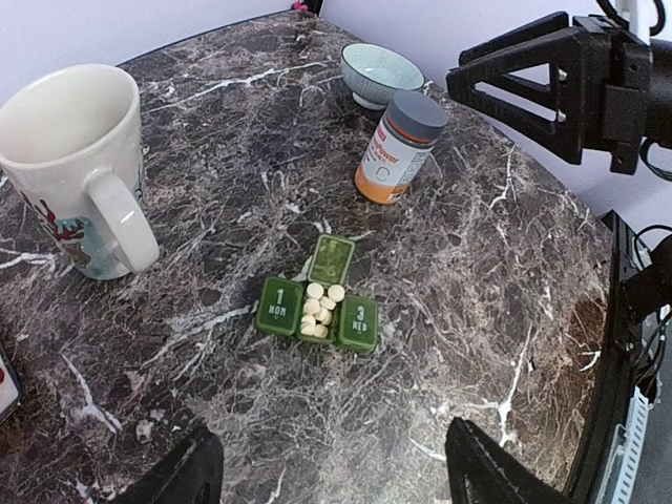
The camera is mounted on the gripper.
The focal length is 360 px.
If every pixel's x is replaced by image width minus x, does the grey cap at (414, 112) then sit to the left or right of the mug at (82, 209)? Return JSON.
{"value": "left"}
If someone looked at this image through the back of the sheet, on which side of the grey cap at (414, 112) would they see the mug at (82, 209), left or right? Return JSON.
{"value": "right"}
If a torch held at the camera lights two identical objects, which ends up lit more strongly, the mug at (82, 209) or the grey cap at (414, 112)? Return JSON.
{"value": "the mug"}
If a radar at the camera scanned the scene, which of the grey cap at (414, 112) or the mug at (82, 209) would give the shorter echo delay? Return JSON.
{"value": "the mug"}
